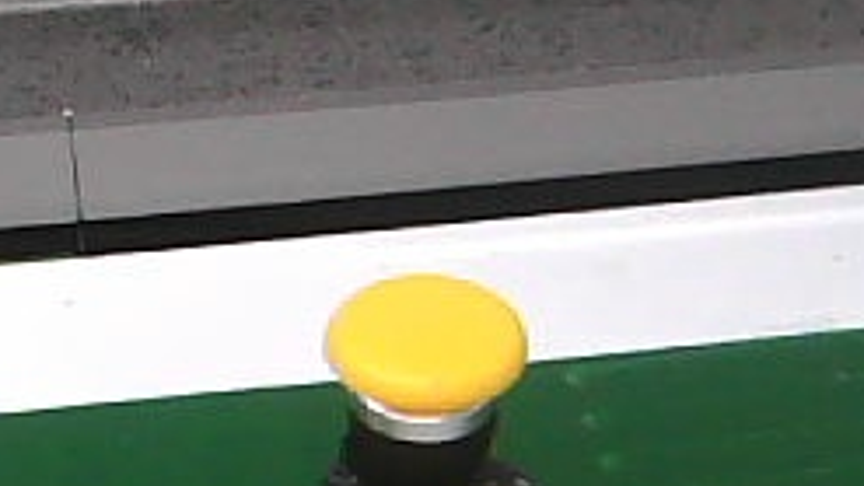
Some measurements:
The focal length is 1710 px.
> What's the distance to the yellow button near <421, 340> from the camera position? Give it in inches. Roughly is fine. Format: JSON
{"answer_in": 12}
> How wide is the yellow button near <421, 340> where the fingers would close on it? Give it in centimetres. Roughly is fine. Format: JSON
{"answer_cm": 4}
